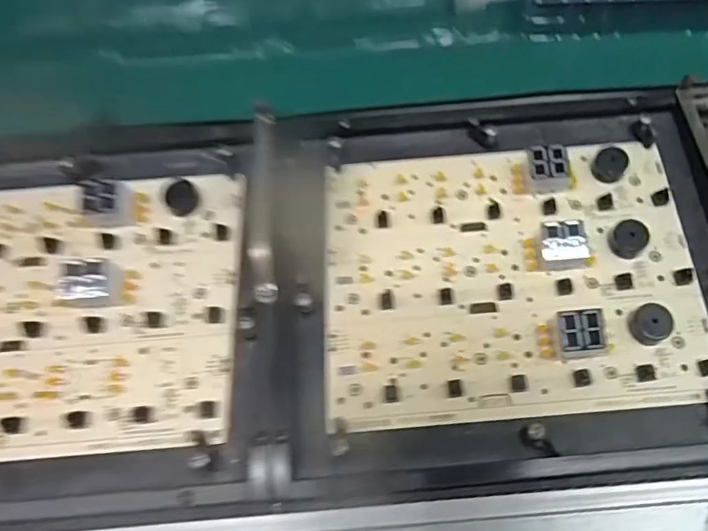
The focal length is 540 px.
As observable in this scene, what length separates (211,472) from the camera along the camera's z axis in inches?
11.44

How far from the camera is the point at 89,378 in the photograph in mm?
323

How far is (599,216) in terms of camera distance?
1.032ft

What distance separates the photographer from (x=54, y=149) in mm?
382

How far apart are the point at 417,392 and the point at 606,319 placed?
0.375 feet

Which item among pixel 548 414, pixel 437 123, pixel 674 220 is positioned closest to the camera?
pixel 548 414

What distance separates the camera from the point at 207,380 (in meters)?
0.313

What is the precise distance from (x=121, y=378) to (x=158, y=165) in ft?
0.463

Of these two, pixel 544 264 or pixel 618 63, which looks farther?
pixel 618 63

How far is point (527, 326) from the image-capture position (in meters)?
0.295

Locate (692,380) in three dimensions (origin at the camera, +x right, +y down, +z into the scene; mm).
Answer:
(184, 63, 269)

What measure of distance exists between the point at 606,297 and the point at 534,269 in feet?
0.145

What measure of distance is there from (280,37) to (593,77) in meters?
0.229

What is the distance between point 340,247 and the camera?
1.088 ft

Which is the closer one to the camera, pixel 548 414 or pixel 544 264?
pixel 548 414

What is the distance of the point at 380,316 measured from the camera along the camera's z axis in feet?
1.021

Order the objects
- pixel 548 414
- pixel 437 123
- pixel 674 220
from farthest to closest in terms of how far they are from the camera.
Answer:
pixel 437 123 > pixel 674 220 > pixel 548 414

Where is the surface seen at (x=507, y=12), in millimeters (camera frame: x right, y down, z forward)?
(109, -179, 372)

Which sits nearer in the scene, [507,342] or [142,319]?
[507,342]

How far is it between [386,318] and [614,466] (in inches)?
5.65

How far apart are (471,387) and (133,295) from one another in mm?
204

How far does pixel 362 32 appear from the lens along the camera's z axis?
0.392 meters

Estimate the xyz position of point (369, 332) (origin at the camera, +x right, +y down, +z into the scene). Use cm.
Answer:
(1.0, 3.8, 30.8)
